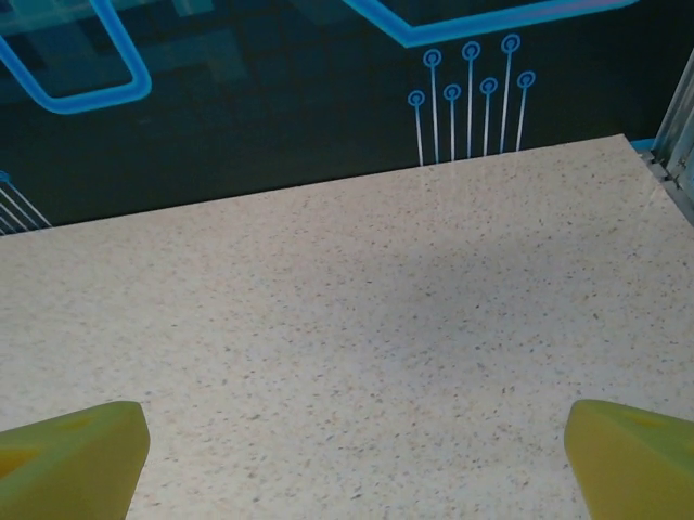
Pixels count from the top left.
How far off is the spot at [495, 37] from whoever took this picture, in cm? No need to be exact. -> About 39cm.
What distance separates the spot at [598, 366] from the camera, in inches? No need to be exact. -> About 12in.
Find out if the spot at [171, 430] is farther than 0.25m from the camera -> Yes.
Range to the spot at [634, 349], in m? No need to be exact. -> About 0.32m.
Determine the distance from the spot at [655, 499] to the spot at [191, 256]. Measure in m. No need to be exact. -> About 0.47m.
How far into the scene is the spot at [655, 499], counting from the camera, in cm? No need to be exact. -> About 7cm.
